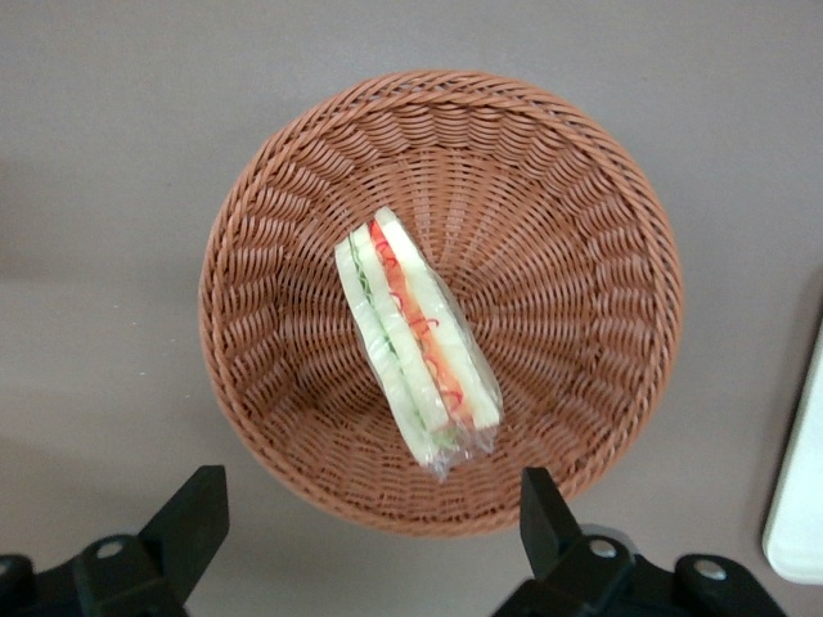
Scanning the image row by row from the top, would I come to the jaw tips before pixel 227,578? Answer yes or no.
Yes
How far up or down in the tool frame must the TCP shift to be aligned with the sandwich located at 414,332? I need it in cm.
2.6 up
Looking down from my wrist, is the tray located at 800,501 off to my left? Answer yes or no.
No
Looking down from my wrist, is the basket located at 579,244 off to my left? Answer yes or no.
No
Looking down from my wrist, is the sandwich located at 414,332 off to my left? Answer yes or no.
No
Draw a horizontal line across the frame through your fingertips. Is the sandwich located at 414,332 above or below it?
Above
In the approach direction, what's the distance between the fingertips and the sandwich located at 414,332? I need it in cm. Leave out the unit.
10.6
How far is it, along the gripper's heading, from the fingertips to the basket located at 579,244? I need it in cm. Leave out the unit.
18.3
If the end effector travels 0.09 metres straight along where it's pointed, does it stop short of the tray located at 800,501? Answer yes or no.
Yes
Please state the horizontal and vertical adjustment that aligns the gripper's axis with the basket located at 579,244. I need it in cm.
12.3 right; 7.0 up
